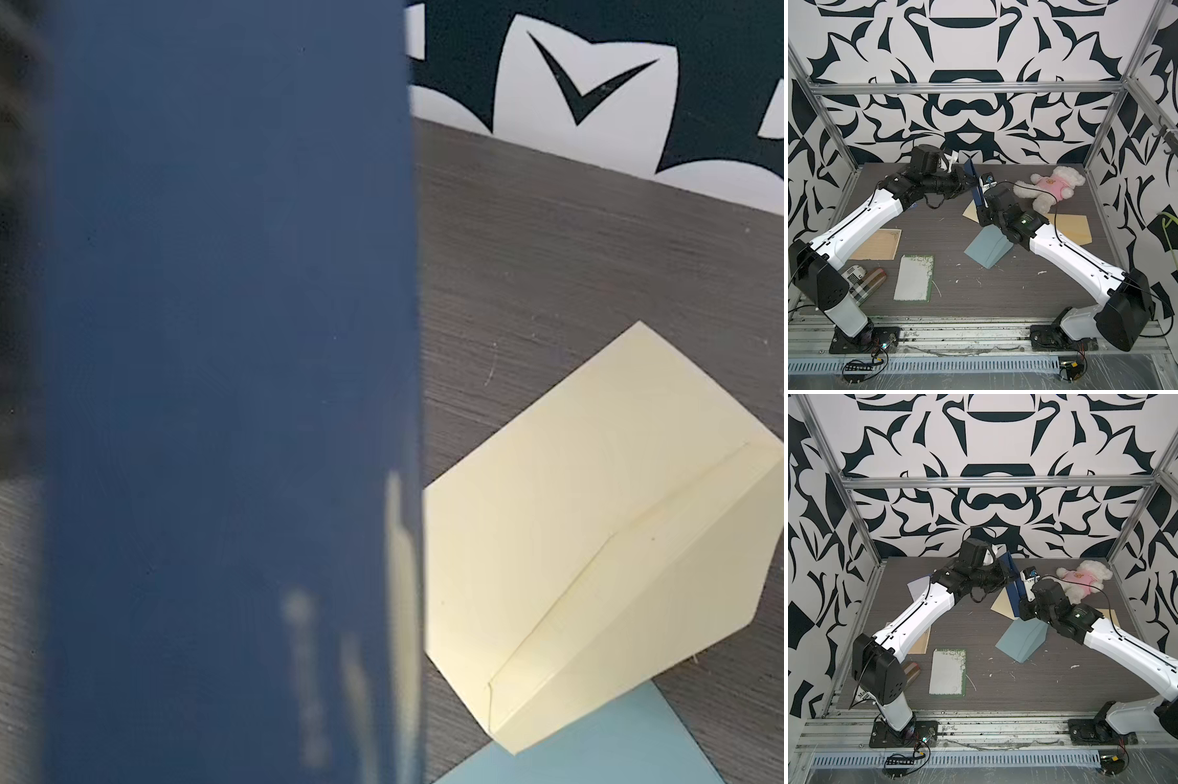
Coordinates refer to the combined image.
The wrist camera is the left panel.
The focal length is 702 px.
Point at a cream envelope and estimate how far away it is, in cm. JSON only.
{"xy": [600, 532], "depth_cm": 36.0}
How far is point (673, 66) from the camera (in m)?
0.442
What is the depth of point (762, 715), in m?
0.321
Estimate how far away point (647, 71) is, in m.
0.451
